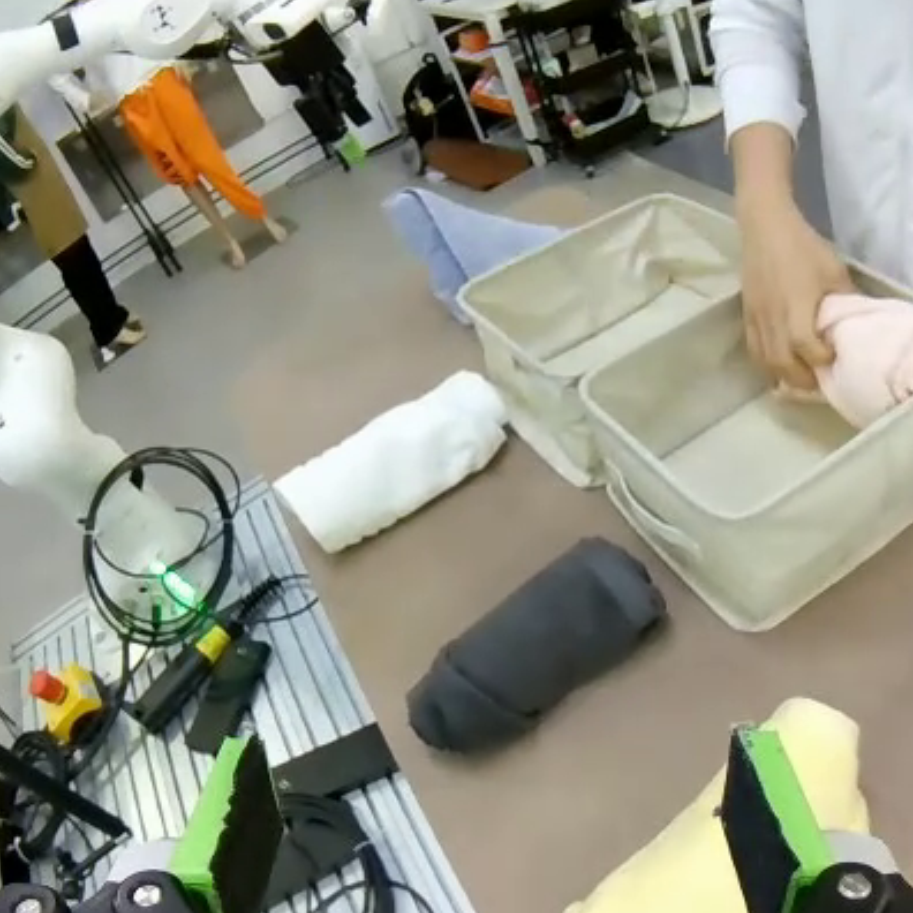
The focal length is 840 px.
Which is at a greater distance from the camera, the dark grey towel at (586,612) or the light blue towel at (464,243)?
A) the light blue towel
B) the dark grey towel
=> A
